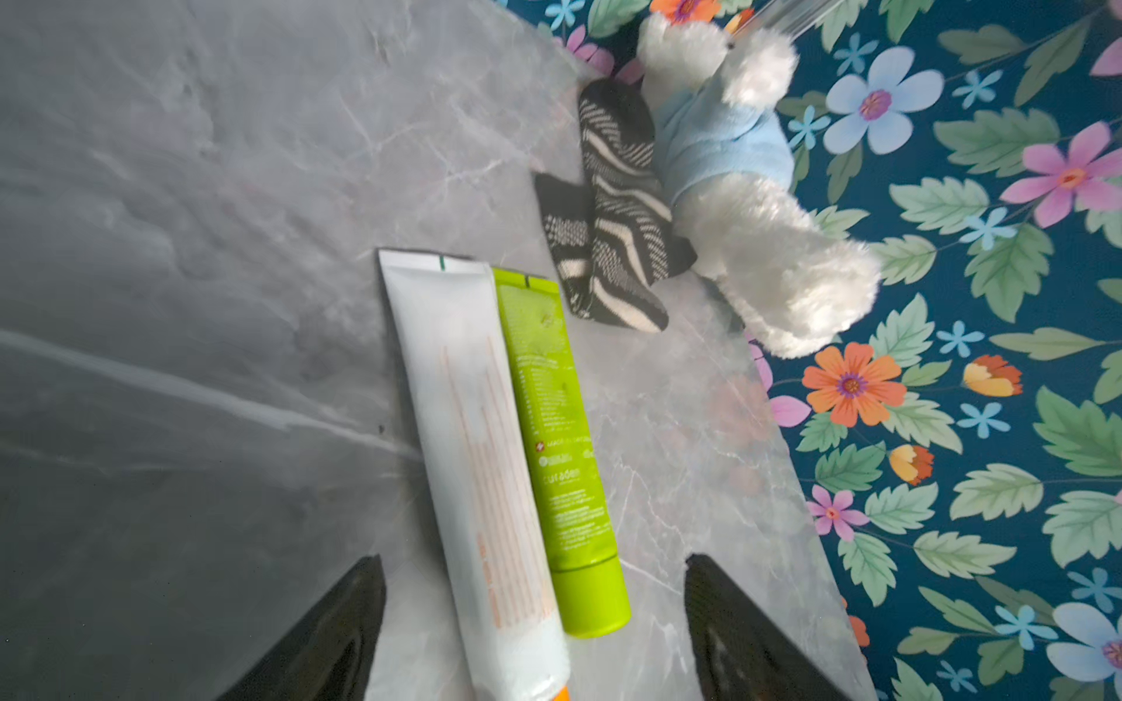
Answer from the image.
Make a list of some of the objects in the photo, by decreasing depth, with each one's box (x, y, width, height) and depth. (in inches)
1. white plush toy: [638, 14, 242, 344]; 11.9 in
2. black striped sock: [535, 79, 161, 253]; 9.8 in
3. white tube: [379, 251, 191, 450]; 6.0 in
4. green tube: [494, 269, 137, 369]; 6.0 in

